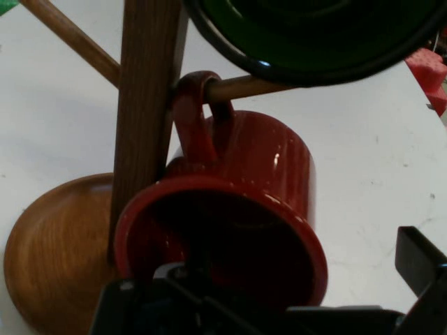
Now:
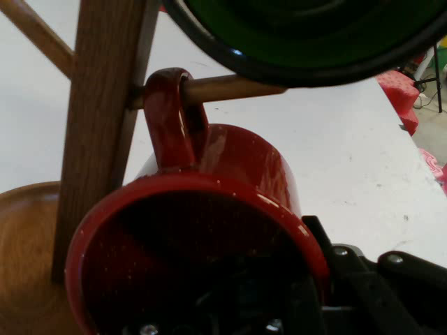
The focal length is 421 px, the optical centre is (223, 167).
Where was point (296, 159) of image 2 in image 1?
[322, 144]
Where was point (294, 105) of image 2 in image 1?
[319, 90]
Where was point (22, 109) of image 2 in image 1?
[67, 110]
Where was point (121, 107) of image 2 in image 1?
[162, 109]
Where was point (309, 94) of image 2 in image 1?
hidden
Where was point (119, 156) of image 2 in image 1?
[161, 151]
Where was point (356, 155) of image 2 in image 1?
[382, 137]
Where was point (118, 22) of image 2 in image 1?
[157, 39]
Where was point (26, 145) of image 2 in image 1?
[73, 143]
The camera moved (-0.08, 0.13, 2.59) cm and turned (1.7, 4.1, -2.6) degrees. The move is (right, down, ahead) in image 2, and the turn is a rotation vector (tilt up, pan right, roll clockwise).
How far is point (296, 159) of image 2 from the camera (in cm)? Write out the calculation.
Same point in image 1: (322, 144)
Lens distortion: small
Corrected for the turn = (322, 144) rotated by (-1.7, -4.1, 2.6) degrees = (291, 161)
Parallax in x = 291 − 296 = -5 px, too small to triangulate
Depth by eye ≈ 45.0 cm
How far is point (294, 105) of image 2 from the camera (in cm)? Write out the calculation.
Same point in image 1: (319, 90)
Lens distortion: small
Corrected for the turn = (319, 90) rotated by (-1.7, -4.1, 2.6) degrees = (290, 107)
Parallax in x = 290 − 294 = -4 px, too small to triangulate
Depth by eye ≈ 56.3 cm
